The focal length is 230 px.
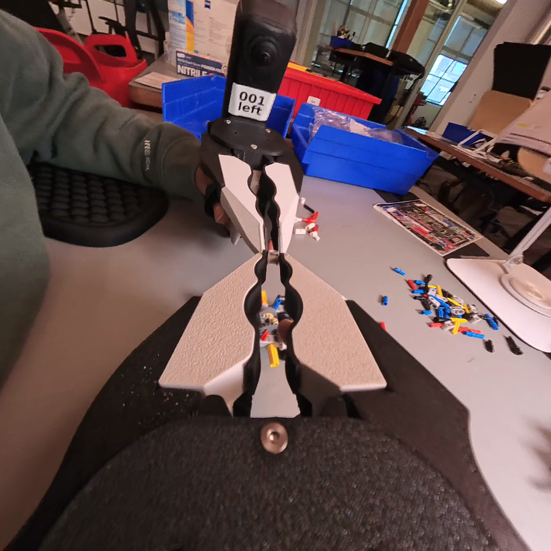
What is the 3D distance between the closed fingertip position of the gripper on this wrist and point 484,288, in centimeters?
37.3

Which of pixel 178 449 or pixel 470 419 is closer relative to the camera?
pixel 178 449

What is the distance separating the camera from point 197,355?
0.234ft

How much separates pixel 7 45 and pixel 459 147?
2.231m

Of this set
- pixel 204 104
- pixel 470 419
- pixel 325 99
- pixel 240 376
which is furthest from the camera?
pixel 325 99

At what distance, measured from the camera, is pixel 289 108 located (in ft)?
1.934

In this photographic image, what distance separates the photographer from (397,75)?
2.807 m

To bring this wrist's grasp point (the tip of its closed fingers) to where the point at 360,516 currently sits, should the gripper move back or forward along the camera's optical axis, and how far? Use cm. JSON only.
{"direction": "back", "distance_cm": 11.3}

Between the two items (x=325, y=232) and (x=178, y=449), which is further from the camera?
(x=325, y=232)

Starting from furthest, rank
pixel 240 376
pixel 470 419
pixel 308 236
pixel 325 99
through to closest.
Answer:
1. pixel 325 99
2. pixel 308 236
3. pixel 470 419
4. pixel 240 376

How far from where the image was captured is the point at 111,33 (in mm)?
3216

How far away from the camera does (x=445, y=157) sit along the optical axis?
2044mm

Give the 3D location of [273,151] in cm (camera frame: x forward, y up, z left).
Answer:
(21.3, 11.4, 0.2)

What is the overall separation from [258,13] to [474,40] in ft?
23.546

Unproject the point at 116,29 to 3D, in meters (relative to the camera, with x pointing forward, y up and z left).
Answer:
(3.092, 3.288, 2.125)

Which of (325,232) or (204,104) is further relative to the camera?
(204,104)

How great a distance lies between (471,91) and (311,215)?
5.578 meters

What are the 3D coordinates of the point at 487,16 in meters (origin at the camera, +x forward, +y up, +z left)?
(4.138, 4.631, -3.788)

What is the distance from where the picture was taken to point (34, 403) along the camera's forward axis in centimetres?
14.2

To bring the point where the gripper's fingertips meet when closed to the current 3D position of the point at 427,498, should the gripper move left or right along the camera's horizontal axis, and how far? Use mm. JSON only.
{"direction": "right", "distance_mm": 27}

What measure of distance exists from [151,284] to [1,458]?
13.5 cm

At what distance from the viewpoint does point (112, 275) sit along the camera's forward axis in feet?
0.716

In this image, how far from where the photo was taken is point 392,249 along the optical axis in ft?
1.231

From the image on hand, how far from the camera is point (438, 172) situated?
3.614 metres

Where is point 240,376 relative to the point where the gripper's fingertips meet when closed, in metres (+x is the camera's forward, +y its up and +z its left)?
(-0.084, -0.044, 0.010)

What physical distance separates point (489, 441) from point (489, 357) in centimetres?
10.2

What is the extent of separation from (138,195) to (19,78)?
0.133 m
